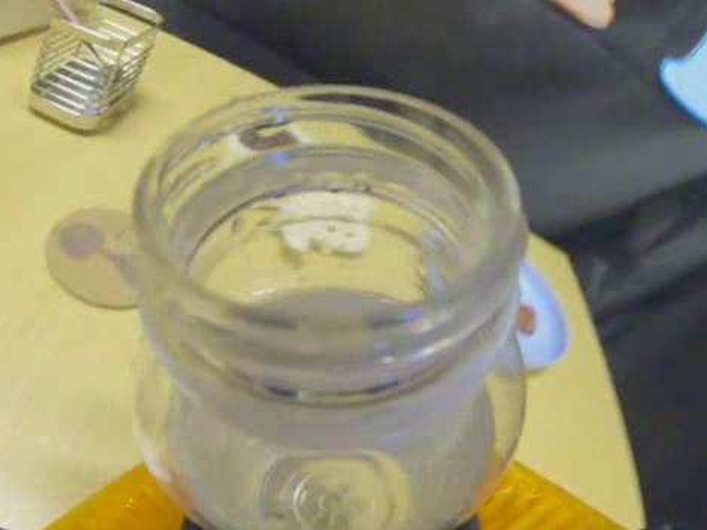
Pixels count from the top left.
1. Going by depth from the camera, is the surface at (x=108, y=305) the nearer one relative to the surface at (x=603, y=197)?
Yes
2. Does the surface at (x=600, y=455) lie beyond 200 millimetres of the camera?
Yes
3. hey which is further back, the surface at (x=44, y=28) or the surface at (x=374, y=489)
The surface at (x=44, y=28)
4. distance camera the surface at (x=280, y=486)
Answer in millimetres.
88 millimetres
5. So how far away from us is the surface at (x=333, y=470) in this picture in millimetres?
88 millimetres
6. Using depth, how far is the surface at (x=44, y=28) from the surface at (x=600, y=455) in millimetres?
812 millimetres
